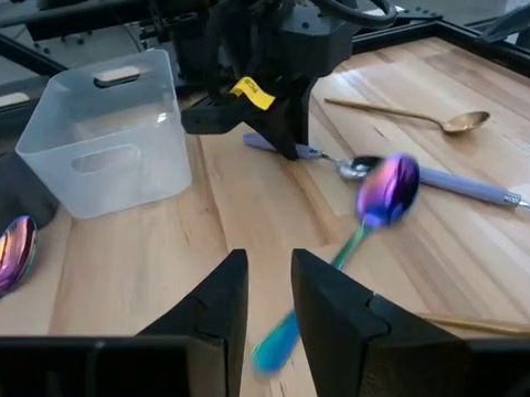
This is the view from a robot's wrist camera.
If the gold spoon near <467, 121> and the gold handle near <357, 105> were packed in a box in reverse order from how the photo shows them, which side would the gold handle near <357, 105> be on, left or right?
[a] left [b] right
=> [b] right
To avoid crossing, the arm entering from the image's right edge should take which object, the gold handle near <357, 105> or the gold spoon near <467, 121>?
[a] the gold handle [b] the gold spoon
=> [b] the gold spoon
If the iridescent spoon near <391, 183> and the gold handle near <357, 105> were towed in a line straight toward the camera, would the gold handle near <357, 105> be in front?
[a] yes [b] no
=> [b] no
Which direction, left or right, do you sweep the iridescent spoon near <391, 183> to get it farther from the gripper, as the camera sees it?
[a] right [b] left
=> [a] right
